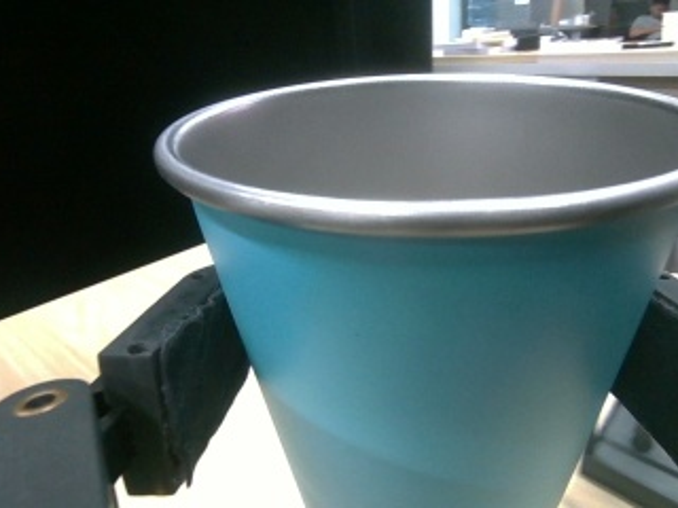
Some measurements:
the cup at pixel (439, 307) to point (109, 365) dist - 1.8 inches
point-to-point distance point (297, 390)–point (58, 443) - 1.1 inches
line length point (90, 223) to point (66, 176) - 3.8 inches
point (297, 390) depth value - 2.6 inches
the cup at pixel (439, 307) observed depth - 1.8 inches
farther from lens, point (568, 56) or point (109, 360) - Point (568, 56)
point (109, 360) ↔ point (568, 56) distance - 58.6 inches
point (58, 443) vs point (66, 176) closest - Point (58, 443)
